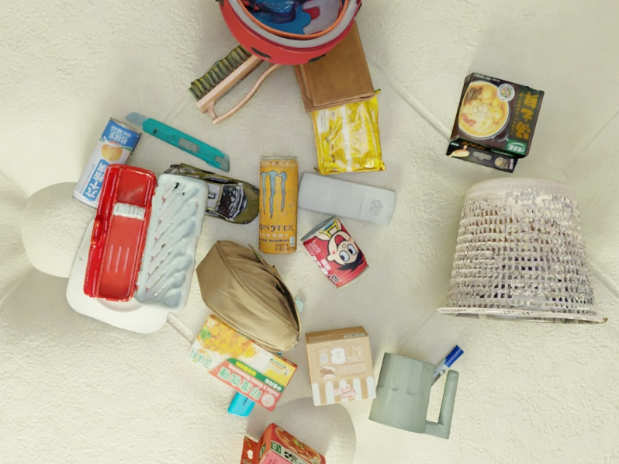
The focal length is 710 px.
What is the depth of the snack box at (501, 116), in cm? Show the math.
Opposite edges: (507, 80), (484, 166)
Actual size: about 13.4 cm
Apparent size = sqrt((507 - 484)^2 + (166 - 80)^2) = 89 px
Depth = focal length * actual size / apparent size = 710 * 13.4 / 89 = 106.9 cm
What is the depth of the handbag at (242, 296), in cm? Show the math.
Opposite edges: (201, 260), (300, 335)
Actual size: about 17.5 cm
Apparent size = sqrt((300 - 201)^2 + (335 - 260)^2) = 124 px
Depth = focal length * actual size / apparent size = 710 * 17.5 / 124 = 100.2 cm
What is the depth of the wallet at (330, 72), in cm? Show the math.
Opposite edges: (353, 22), (373, 95)
Actual size: about 11.3 cm
Apparent size = sqrt((373 - 353)^2 + (95 - 22)^2) = 76 px
Depth = focal length * actual size / apparent size = 710 * 11.3 / 76 = 105.6 cm
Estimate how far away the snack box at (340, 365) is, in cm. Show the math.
Opposite edges: (335, 329), (345, 402)
Actual size: about 11.1 cm
Apparent size = sqrt((345 - 335)^2 + (402 - 329)^2) = 74 px
Depth = focal length * actual size / apparent size = 710 * 11.1 / 74 = 106.5 cm
